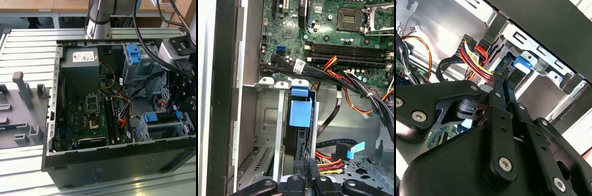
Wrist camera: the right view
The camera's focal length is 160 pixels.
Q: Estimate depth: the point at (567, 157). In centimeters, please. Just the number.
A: 9.6
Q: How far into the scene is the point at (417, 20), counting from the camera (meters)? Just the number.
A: 0.269
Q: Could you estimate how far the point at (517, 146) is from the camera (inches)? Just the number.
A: 3.5
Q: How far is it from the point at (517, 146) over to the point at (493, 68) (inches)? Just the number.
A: 3.9
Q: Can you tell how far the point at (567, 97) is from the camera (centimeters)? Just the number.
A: 16.9
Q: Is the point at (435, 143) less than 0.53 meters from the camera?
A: Yes.
